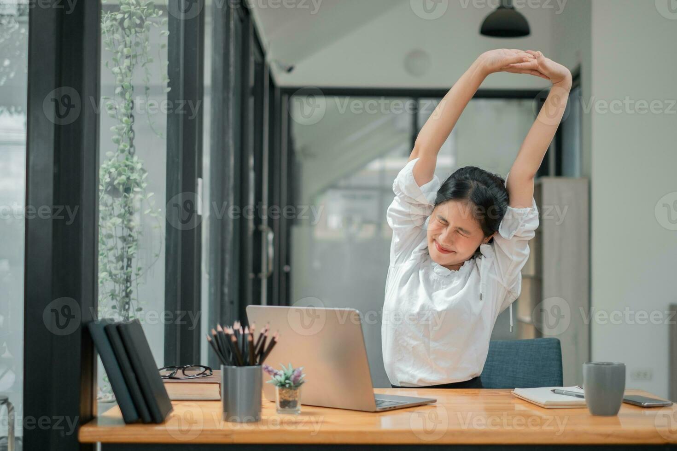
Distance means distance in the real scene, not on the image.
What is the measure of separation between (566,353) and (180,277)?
10.2ft

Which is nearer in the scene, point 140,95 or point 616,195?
point 140,95

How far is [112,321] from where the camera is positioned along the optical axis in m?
1.49

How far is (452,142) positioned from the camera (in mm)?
5867

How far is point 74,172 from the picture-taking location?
4.70 ft

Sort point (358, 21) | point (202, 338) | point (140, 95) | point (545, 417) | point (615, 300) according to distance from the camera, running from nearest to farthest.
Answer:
1. point (545, 417)
2. point (140, 95)
3. point (202, 338)
4. point (615, 300)
5. point (358, 21)

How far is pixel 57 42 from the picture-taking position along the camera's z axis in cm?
144

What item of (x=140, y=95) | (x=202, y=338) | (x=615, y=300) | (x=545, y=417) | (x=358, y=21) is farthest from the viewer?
(x=358, y=21)

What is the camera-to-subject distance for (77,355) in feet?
4.63

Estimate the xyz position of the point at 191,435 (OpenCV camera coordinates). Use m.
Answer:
(-0.27, 0.39, 1.31)

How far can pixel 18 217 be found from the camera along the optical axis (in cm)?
146

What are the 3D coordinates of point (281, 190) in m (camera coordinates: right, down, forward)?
(-0.47, -0.29, 5.90)

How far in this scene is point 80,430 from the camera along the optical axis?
135 centimetres

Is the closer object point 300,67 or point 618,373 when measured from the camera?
point 618,373

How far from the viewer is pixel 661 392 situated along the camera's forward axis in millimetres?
4605

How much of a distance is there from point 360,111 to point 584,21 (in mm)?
1875

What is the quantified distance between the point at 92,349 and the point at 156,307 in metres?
0.88

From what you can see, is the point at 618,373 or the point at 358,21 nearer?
the point at 618,373

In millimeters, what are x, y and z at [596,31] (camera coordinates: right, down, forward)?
(1732, -1308, 4781)

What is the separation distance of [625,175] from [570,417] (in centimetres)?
365

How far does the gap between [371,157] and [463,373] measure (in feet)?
14.0

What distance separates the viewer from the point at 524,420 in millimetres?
1393

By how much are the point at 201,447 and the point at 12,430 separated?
0.35m
